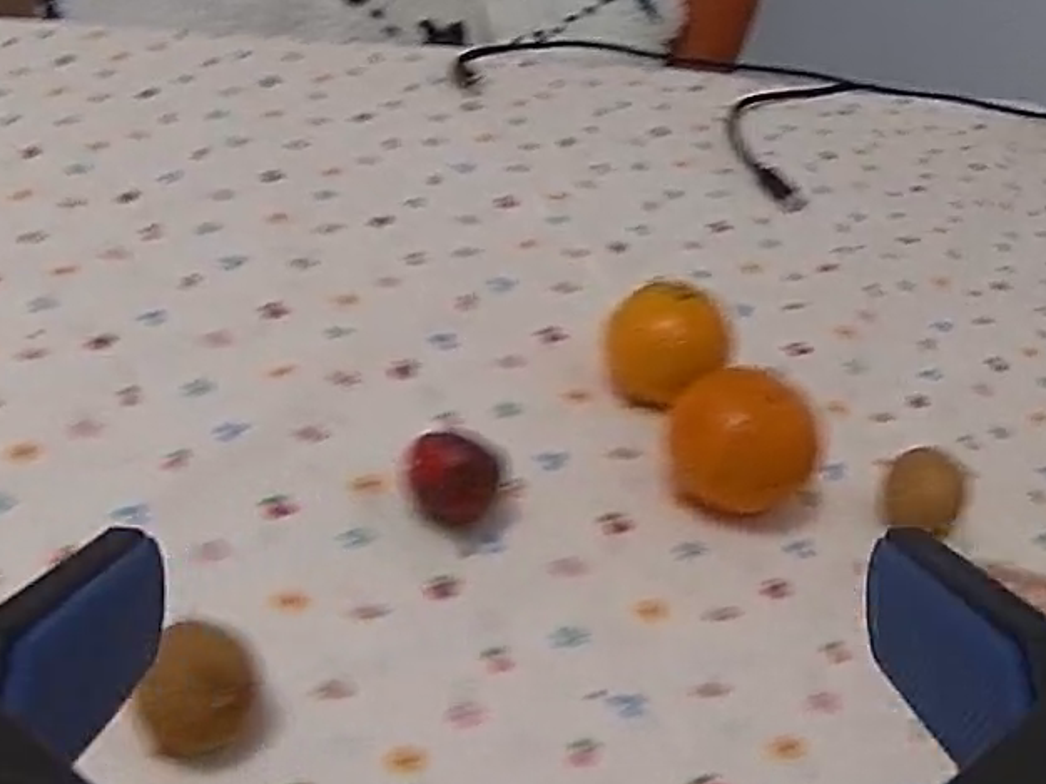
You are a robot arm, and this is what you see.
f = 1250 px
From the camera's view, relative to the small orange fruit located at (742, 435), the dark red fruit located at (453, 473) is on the left.
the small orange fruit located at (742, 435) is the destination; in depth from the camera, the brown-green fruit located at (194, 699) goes farther
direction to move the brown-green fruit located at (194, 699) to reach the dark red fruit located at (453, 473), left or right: right
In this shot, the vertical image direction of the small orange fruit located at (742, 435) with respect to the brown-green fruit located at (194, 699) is up.
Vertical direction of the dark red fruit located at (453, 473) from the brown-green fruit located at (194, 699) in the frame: up
